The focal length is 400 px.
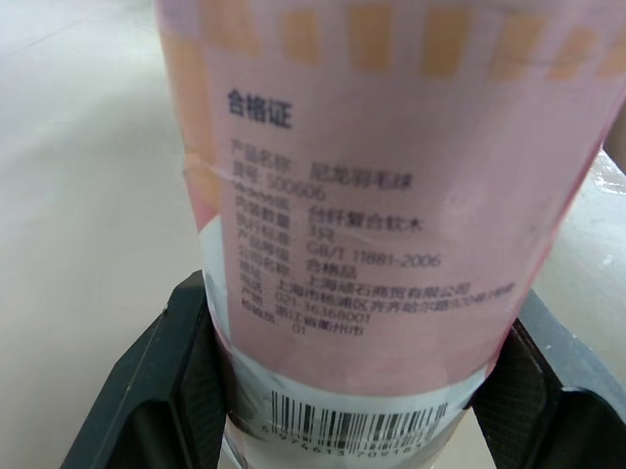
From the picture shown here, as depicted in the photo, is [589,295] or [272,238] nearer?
[272,238]

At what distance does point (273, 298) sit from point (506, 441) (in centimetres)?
4.8

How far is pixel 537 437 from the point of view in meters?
0.060

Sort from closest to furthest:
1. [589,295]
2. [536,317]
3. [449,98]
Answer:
1. [449,98]
2. [536,317]
3. [589,295]

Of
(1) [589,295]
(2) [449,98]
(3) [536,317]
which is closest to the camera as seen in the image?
(2) [449,98]

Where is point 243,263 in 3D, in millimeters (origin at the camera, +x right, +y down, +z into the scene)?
(-9, 4, 54)

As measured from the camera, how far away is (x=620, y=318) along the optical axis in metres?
0.144

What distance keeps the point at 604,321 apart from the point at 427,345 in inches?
4.98

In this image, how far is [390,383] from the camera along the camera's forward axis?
56mm

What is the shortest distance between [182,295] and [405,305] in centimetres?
3.9

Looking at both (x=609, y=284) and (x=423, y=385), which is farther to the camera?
(x=609, y=284)

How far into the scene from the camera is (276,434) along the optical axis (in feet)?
0.216

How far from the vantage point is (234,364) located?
0.064m

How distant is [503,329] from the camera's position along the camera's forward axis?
60 mm

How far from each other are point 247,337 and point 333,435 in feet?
0.067

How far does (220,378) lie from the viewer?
71 mm

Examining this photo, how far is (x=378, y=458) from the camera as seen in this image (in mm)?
65

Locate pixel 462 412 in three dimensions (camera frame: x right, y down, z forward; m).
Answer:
(0.026, 0.031, 0.070)

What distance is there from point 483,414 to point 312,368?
0.039 meters

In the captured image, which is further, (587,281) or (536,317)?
(587,281)

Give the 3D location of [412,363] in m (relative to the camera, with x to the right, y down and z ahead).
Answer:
(0.014, 0.018, 0.055)

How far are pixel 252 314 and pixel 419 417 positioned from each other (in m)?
0.030

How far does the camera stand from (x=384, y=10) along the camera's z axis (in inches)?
1.48
